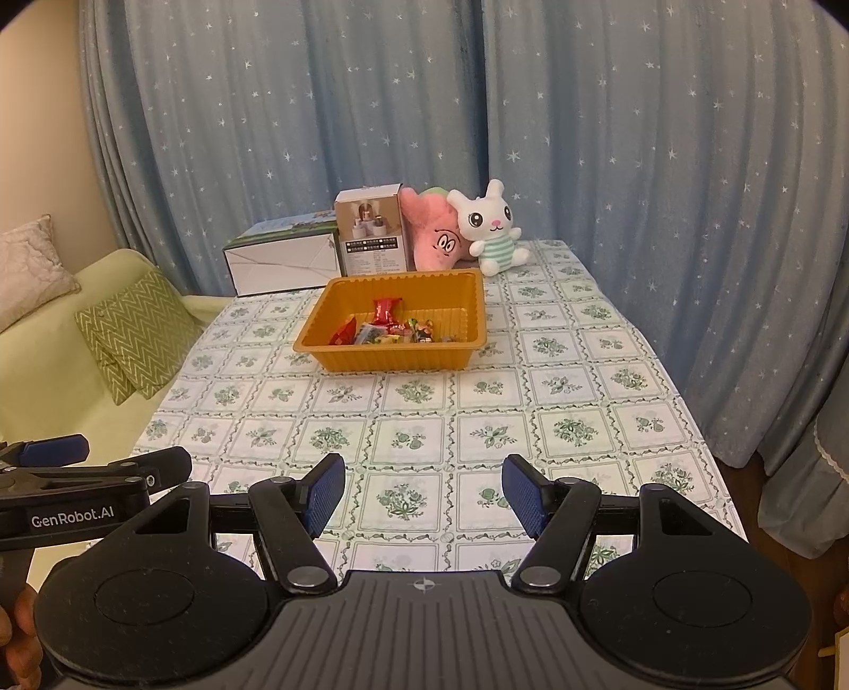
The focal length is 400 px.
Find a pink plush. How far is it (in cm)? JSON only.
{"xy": [431, 219], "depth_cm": 77.3}
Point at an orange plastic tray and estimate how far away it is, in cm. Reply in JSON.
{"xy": [449, 298], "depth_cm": 67.3}
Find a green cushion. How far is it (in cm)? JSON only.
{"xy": [146, 331], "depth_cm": 114.2}
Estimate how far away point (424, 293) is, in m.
0.68
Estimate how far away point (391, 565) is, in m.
0.34
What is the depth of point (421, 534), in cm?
36.5
